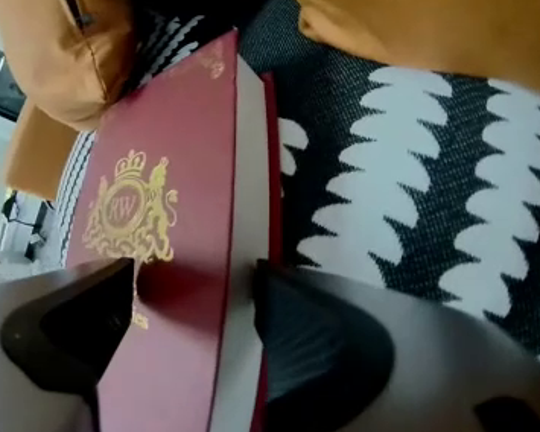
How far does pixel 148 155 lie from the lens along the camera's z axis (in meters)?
0.114

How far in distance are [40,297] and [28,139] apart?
65.6 cm

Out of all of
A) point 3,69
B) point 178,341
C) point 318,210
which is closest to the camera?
point 178,341

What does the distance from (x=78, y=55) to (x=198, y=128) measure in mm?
159

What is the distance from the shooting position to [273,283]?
0.096 m

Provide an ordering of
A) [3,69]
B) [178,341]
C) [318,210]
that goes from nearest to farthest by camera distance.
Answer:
1. [178,341]
2. [318,210]
3. [3,69]

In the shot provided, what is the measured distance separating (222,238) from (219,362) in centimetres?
5.3

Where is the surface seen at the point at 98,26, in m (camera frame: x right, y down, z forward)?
(-0.152, -0.175, 0.126)

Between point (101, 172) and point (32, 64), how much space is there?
0.554 feet

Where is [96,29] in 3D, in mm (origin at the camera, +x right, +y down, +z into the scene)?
(-153, -170, 126)

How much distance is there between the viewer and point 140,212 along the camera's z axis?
0.368 feet

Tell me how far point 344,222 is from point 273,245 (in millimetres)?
37

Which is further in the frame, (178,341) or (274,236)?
(274,236)

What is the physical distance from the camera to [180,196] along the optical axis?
0.108 metres

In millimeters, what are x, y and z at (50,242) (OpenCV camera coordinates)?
(-1769, 357, 1420)

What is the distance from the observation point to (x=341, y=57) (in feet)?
0.425

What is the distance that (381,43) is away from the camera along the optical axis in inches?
4.15

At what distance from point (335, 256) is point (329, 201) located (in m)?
0.027

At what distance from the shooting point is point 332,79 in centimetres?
13.2

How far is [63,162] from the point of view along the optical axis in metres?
0.454

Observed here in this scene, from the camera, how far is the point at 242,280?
108 mm
